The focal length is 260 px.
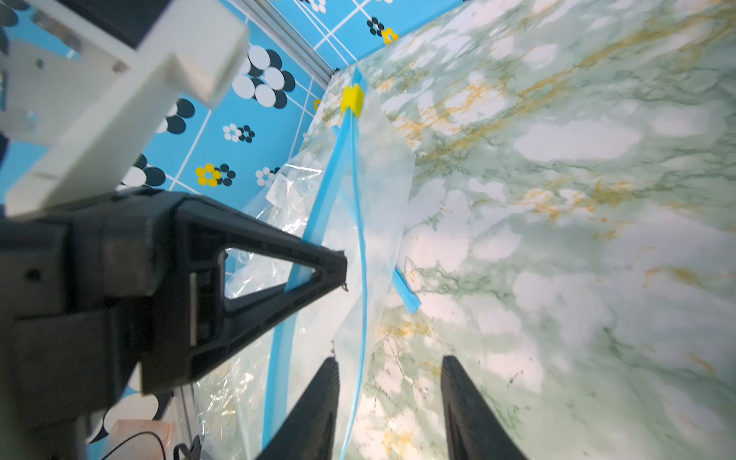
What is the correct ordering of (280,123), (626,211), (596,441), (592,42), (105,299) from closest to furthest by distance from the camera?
(105,299) < (596,441) < (626,211) < (592,42) < (280,123)

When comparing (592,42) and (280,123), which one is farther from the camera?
(280,123)

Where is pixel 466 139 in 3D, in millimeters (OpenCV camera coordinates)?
(93, -89, 286)

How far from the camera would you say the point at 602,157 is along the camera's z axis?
0.636 feet

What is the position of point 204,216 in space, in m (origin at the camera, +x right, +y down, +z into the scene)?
(-0.071, -0.003, 0.102)

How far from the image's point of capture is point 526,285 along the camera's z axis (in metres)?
0.19

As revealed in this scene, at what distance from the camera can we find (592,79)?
22.2 centimetres

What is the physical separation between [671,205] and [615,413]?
4.79 inches

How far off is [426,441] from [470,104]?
0.32 metres

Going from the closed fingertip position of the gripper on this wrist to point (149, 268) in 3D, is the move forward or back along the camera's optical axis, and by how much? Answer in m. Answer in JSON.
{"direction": "back", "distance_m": 0.020}

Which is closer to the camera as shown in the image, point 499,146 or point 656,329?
point 656,329

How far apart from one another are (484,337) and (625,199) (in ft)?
0.43

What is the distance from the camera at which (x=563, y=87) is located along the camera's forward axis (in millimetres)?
236

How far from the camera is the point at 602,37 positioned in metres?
0.23

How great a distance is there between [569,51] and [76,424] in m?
0.38

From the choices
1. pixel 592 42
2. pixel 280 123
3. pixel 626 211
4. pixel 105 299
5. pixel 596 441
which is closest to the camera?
pixel 105 299

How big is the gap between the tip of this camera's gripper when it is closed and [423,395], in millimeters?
144

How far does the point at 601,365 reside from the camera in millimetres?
153

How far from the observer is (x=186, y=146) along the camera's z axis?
0.52 metres

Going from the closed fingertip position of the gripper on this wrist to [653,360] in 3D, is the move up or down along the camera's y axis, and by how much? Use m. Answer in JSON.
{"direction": "down", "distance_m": 0.019}

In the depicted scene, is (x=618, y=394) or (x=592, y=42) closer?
(x=618, y=394)

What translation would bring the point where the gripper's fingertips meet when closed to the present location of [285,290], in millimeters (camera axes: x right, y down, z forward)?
(-53, -18, 43)

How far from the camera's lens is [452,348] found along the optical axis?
21.0 centimetres

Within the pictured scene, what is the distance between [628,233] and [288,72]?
2.297 ft

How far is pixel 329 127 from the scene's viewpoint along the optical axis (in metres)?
0.54

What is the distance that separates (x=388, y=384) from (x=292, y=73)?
0.67 m

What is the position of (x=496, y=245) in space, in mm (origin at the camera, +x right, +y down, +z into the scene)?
(97, 16, 219)
